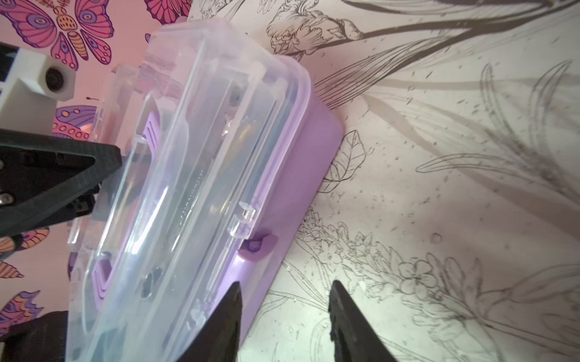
Operator: Please report the distance between the lens and the surface at (294, 80). Report lengths in mm. No need to be exact. Tell me briefly.
Robot: 114mm.
Operator: Which object lies further away from the lens, the surface at (73, 89) or the surface at (110, 23)? Tell me briefly.
Robot: It would be the surface at (110, 23).
Operator: What distance separates the surface at (185, 122) from the camera? Report lengths in mm. No need to be exact. Tell me briefly.
Robot: Its depth is about 103mm.
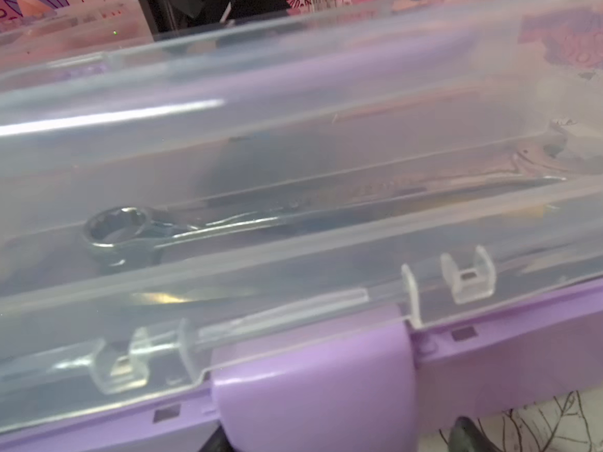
Operator: Please report the distance between the lens and the surface at (325, 342). Report lengths in mm. No need to be exact. Tell me briefly.
Robot: 80mm.
Operator: Which object lies further away from the lens, the surface at (455, 408) or the surface at (282, 331)? Tell me briefly.
Robot: It would be the surface at (455, 408).
Operator: What distance separates the surface at (62, 151) from the camera? Report lengths in mm. No need to be exact. Tell me briefly.
Robot: Its depth is about 73mm.
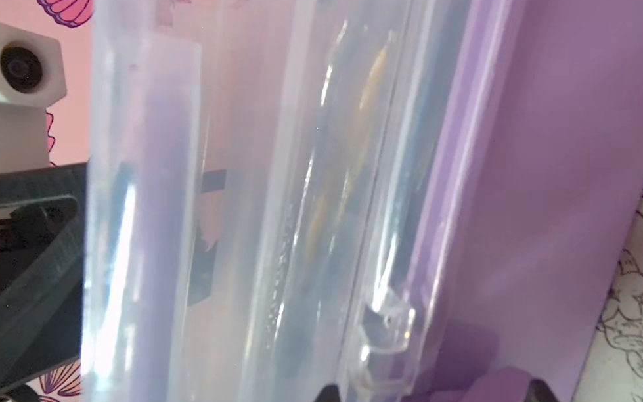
Operator: Please report the distance between the lens and the surface at (508, 24). Report lengths in mm. No need to be exact. Tell me briefly.
Robot: 67mm.
Operator: What distance separates the surface at (125, 259) from the camera? Report lengths in mm. No need to be exact. Tell me briefly.
Robot: Its depth is about 93mm.
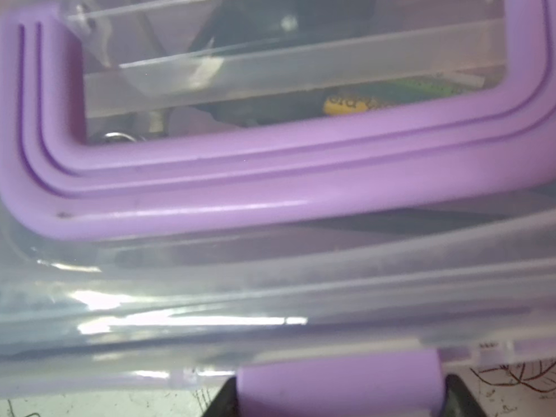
Operator: Please report the distance between the lens and the surface at (489, 382). Report lengths in mm. No need to be exact. Tell me briefly.
Robot: 154mm.
Operator: What distance separates the surface at (522, 106) from the camera? Report lengths in mm. No need to be exact. Tell me briefly.
Robot: Its depth is about 62mm.
